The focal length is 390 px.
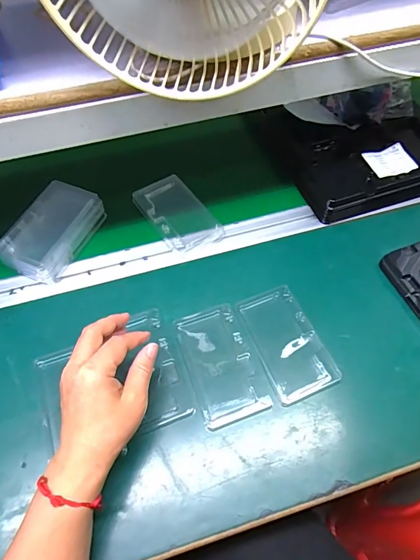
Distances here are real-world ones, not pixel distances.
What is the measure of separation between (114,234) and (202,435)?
0.948 feet

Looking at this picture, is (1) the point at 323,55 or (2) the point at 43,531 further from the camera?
(1) the point at 323,55

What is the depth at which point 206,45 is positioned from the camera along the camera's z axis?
31.9 cm

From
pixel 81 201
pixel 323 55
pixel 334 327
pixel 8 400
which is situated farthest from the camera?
pixel 81 201

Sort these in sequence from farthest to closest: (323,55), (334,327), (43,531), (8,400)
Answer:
(334,327) → (8,400) → (323,55) → (43,531)

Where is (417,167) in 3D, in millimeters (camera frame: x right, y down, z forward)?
(282, -153, 531)

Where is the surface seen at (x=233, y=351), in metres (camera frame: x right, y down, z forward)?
(0.027, 0.081, 0.440)

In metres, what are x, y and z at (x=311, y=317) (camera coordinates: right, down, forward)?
(0.121, 0.045, 0.461)

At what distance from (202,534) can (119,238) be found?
361mm

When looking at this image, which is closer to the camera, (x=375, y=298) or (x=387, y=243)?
(x=375, y=298)

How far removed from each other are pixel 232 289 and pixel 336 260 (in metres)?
0.141

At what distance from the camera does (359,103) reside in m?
0.557

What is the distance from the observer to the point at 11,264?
488 millimetres

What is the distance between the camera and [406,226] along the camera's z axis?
0.548 metres

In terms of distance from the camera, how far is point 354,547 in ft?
2.866

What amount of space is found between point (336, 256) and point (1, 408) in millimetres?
427

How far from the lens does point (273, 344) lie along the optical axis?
0.444 metres

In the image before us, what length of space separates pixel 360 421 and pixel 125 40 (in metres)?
0.416

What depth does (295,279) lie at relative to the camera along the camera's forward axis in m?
0.484

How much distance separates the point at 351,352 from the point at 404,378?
0.059 meters

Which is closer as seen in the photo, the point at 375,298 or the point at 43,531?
the point at 43,531

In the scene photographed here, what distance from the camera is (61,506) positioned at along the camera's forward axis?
301mm

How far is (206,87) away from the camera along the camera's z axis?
1.028ft
